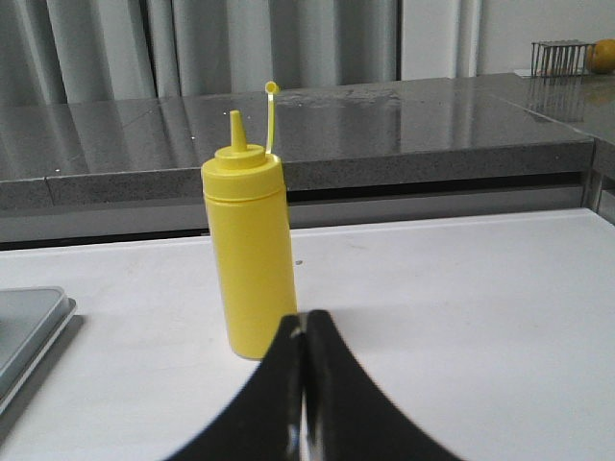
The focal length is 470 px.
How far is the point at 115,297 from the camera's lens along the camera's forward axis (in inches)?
19.77

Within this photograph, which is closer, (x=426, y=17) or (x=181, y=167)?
(x=181, y=167)

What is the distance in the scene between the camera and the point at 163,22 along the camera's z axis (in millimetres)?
1056

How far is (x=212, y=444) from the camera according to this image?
0.064 m

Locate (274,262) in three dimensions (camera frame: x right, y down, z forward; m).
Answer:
(-0.023, 0.033, 0.365)

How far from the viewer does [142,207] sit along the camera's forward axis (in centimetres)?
61.5

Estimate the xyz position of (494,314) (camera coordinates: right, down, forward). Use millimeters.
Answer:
(171, 85, 428)

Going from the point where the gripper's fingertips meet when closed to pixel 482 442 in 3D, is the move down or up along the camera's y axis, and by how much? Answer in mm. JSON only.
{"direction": "down", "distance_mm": 112}

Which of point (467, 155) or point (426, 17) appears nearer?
point (467, 155)

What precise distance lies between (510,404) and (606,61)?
36.31 inches

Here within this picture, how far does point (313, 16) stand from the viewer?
1100 millimetres

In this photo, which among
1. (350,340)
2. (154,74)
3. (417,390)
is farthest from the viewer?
(154,74)

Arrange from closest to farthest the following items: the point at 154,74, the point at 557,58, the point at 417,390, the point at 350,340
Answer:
the point at 417,390 < the point at 350,340 < the point at 557,58 < the point at 154,74

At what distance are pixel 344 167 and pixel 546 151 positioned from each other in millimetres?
244

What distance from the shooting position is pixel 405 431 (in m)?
0.067

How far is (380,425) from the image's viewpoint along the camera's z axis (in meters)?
0.069

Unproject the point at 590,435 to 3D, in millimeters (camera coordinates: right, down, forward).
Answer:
(184, 139, 306)

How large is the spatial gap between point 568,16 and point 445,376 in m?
1.030

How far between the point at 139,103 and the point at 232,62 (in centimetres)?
24.0

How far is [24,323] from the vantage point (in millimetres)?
412

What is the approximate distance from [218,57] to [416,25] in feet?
1.520

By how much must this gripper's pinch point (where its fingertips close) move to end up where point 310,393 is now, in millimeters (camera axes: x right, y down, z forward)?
(-2, 2, -25)

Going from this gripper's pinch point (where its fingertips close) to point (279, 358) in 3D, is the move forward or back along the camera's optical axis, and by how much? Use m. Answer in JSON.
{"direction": "back", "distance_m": 0.027}

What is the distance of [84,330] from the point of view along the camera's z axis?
0.451 metres

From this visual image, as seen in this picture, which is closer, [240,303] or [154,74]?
[240,303]

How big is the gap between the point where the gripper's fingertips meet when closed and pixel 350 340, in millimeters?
304

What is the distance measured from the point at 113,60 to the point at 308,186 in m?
0.745
